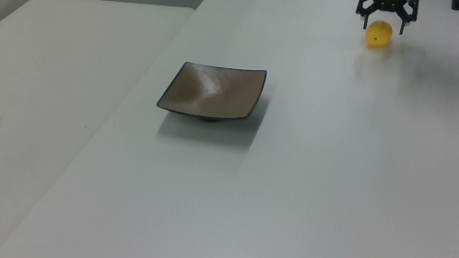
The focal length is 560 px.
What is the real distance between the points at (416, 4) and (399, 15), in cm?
4.8
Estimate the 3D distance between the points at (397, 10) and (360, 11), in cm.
9.2
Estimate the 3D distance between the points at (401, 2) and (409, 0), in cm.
2.0
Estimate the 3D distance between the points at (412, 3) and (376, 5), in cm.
8.6
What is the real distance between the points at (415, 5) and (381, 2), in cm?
8.3
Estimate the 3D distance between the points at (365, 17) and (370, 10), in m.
0.03
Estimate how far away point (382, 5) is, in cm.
144.0
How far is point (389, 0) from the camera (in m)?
1.43
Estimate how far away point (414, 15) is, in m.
1.43
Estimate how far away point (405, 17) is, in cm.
144.7
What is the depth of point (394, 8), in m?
1.44
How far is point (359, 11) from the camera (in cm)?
148.3
